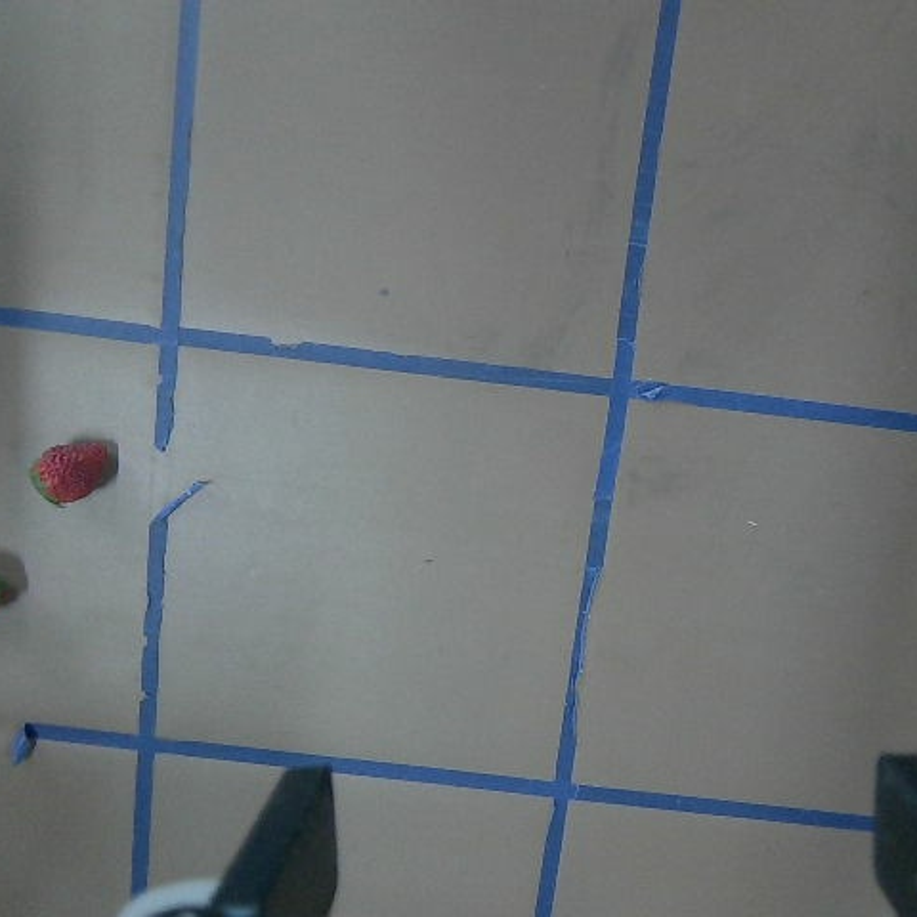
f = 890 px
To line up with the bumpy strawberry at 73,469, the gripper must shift left.
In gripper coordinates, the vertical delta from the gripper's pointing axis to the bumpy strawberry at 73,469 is twenty-two millimetres up.
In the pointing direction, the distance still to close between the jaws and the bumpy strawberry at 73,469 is three hundred six millimetres.
